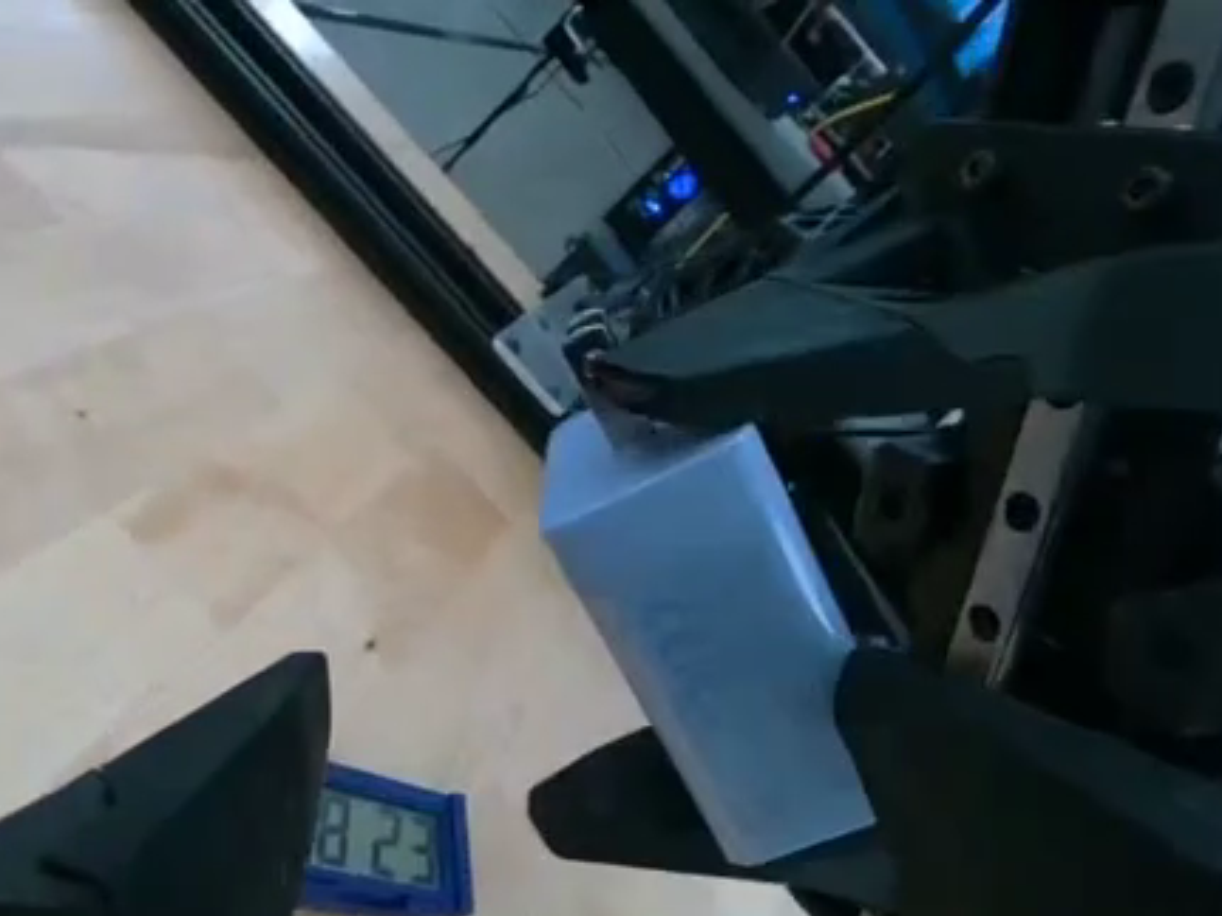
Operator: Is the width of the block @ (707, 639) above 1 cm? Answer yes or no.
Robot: Yes
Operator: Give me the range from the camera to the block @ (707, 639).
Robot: ~111 mm
